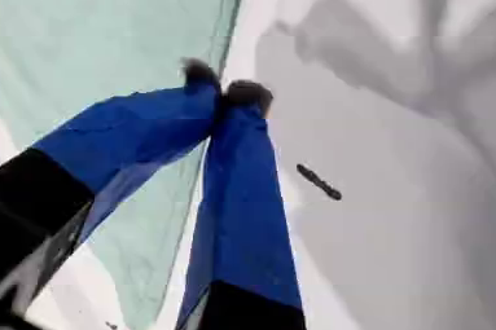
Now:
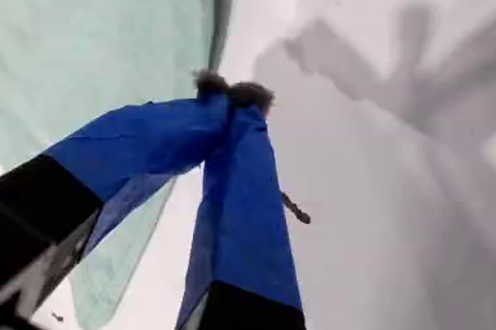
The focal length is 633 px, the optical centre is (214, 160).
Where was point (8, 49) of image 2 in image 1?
[37, 69]
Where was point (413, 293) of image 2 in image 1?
[453, 265]
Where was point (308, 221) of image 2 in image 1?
[339, 197]
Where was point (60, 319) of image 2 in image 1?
[114, 327]
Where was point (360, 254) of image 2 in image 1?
[393, 230]
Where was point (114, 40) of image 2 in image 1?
[130, 43]
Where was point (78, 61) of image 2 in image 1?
[100, 70]
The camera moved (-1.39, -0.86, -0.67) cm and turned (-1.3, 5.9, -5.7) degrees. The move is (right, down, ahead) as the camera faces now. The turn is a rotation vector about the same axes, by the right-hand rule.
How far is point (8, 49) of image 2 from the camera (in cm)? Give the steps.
Same point in image 1: (37, 69)
Lens distortion: small
With the camera's turn undone = (37, 69) rotated by (1.3, -5.9, 5.7) degrees = (-25, 30)
Disparity in x = -25 - 8 = -33 px
Pixels from centre = -25 - 214 = -239 px
Depth = (focal length × move right - pixels from centre × move ahead) / disparity = (633 × (-1.39) - (-239) × (-0.67)) / (-33) = (-879.87 - 160.13) / (-33) = -1040 / (-33) = 31.5 cm
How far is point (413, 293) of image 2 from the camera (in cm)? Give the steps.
Same point in image 1: (453, 265)
Lens distortion: small
With the camera's turn undone = (453, 265) rotated by (1.3, -5.9, 5.7) degrees = (370, 266)
Disparity in x = 370 - 413 = -43 px
Pixels from centre = 370 - 214 = 156 px
Depth = (focal length × move right - pixels from centre × move ahead) / disparity = (633 × (-1.39) - 156 × (-0.67)) / (-43) = (-879.87 - (-104.52)) / (-43) = -775.35 / (-43) = 18.0 cm
